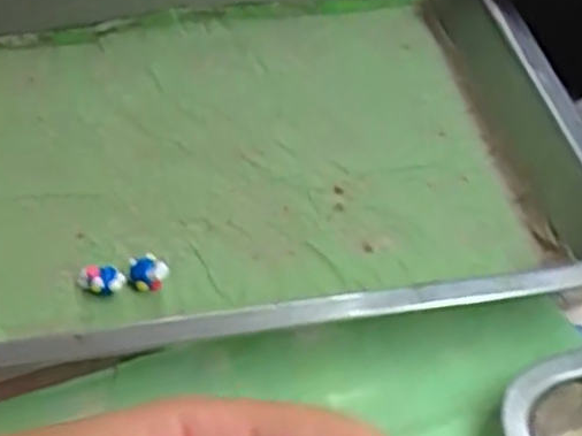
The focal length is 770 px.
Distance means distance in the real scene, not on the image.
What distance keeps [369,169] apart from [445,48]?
9.7 cm

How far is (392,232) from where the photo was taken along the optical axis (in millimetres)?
400

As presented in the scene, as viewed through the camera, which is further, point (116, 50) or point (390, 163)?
point (116, 50)

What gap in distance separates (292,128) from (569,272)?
0.596ft

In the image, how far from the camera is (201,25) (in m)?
0.477

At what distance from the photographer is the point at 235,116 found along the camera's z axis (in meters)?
0.449

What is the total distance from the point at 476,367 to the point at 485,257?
66 mm

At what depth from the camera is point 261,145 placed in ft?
1.422

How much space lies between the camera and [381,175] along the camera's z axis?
418mm

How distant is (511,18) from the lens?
1.399 feet

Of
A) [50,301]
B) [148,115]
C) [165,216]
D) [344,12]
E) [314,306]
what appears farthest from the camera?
[344,12]

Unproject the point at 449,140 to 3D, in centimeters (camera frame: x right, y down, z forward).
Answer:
(8.5, -4.1, 43.3)

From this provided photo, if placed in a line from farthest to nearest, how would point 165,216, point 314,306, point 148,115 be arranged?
1. point 148,115
2. point 165,216
3. point 314,306

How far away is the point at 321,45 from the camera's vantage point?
0.487 metres

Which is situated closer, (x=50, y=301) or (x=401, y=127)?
(x=50, y=301)

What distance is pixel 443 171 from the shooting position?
41.7 cm

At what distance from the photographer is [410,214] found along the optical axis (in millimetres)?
406

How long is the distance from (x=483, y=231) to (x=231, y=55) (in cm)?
18.5

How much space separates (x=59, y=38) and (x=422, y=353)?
0.303 meters

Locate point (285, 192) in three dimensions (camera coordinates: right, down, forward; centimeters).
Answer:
(-0.3, -1.3, 41.0)

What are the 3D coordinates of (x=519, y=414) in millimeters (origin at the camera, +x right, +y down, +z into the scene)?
(88, 77, 305)

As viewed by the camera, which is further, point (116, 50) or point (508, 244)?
point (116, 50)

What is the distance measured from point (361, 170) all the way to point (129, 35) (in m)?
0.170
